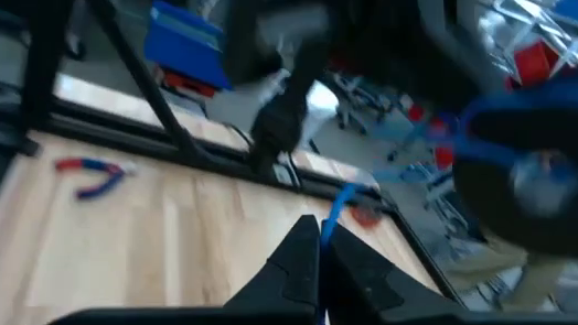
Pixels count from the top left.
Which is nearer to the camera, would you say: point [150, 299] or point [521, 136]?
The nearer one is point [521, 136].
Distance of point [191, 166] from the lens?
Looks like 24 inches.
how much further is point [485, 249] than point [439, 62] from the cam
That's about 68 inches.
